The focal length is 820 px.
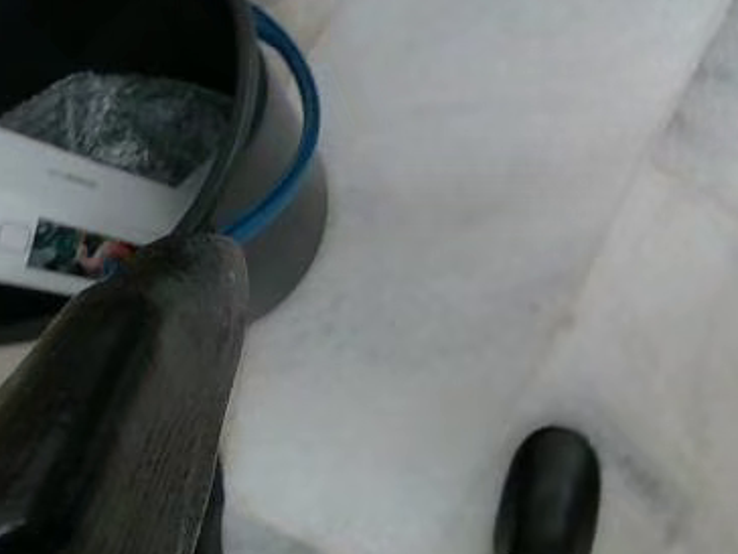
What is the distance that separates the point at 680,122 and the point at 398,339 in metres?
0.295

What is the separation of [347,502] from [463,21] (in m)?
0.423

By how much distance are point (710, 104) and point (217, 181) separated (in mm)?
443

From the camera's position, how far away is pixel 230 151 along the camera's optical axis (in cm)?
43.1

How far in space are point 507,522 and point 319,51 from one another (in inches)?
17.12

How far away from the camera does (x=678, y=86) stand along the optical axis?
2.213 feet

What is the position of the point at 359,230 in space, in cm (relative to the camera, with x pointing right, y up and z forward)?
(-0.8, 4.1, 70.9)

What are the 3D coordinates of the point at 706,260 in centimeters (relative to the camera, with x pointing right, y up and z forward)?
(26.7, 1.3, 64.6)

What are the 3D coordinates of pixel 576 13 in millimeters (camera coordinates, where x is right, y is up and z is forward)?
(181, 231, 702)

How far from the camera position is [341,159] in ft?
2.379

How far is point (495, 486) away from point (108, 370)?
2.024 ft

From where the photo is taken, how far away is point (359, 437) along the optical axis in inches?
26.79

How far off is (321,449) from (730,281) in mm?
353

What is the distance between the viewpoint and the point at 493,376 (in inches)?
26.19

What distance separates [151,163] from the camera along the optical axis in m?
0.704

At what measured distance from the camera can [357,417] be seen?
0.683 metres

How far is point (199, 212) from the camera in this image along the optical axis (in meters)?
0.422

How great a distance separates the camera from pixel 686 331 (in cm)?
64.0
